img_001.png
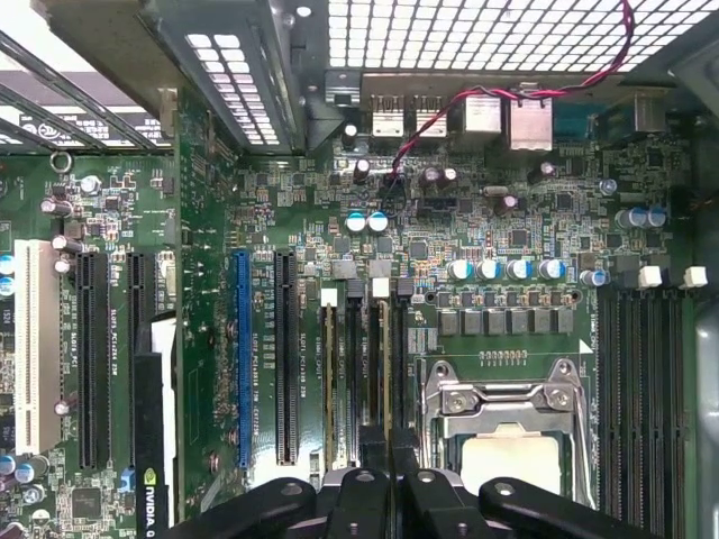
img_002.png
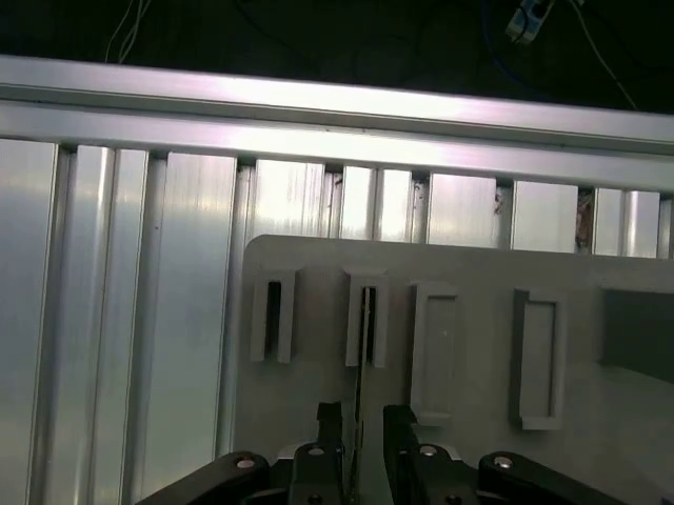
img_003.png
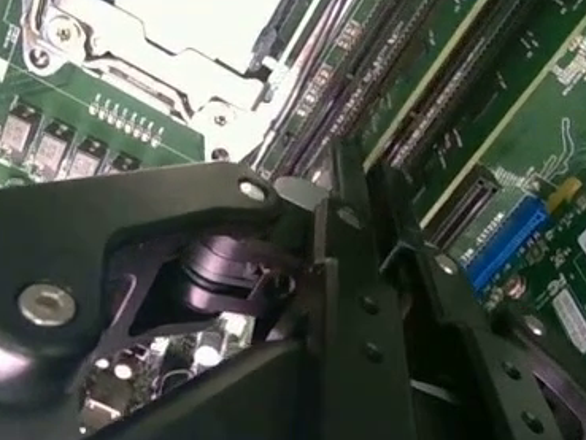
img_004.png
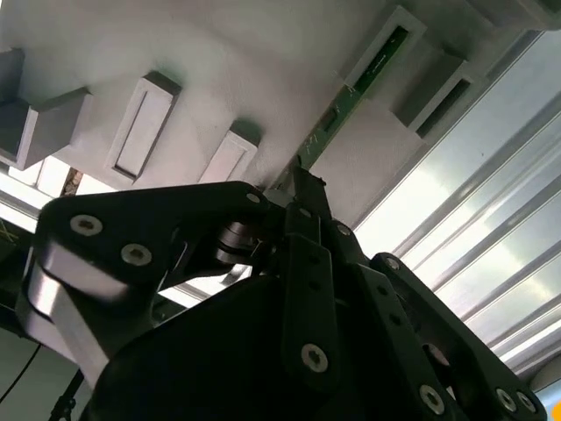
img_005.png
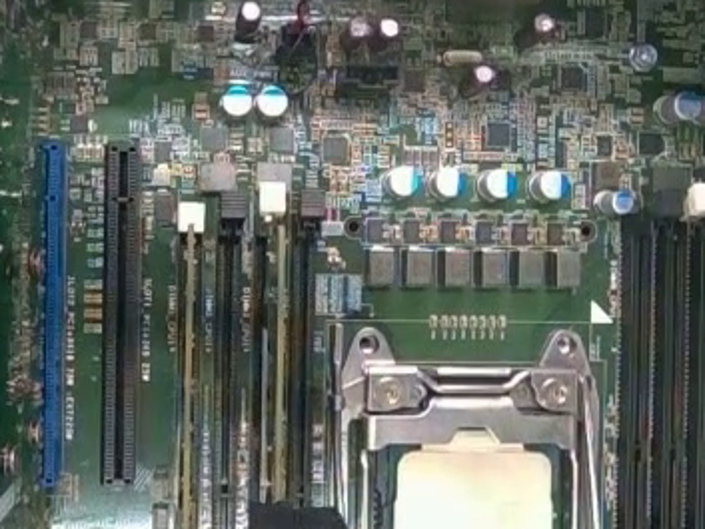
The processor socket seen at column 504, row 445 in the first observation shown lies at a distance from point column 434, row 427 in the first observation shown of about 3.1 centimeters.
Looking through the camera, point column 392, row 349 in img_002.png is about 18.1 centimeters away.
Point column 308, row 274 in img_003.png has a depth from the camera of 11.2 centimeters.
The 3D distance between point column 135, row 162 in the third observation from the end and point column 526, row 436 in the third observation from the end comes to 14.0 centimeters.
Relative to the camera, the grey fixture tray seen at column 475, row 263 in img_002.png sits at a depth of 18.4 centimeters.
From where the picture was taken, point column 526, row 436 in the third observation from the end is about 8.2 centimeters away.
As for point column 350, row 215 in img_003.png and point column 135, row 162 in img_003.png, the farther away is point column 135, row 162 in img_003.png.
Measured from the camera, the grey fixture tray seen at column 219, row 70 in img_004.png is 16.9 centimeters away.
